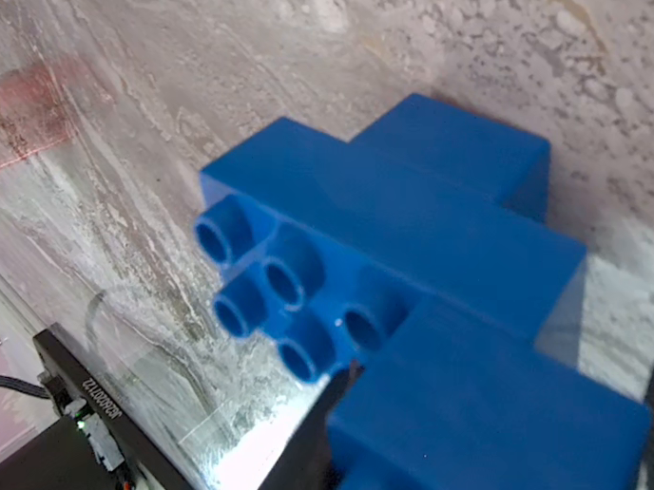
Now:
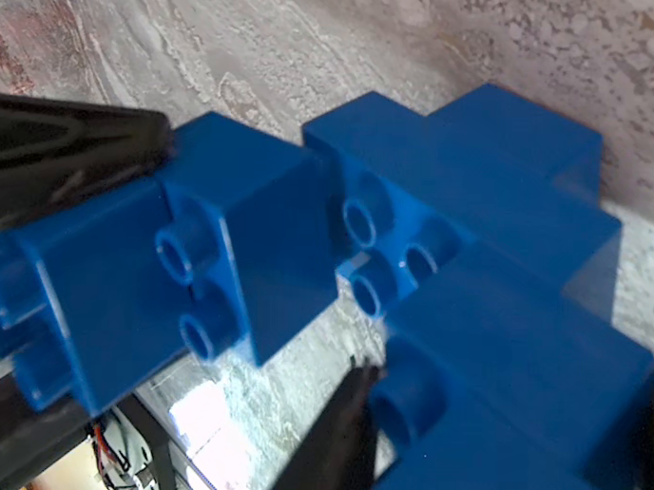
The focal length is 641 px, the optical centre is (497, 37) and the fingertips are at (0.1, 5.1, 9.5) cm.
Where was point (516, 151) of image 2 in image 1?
[453, 170]
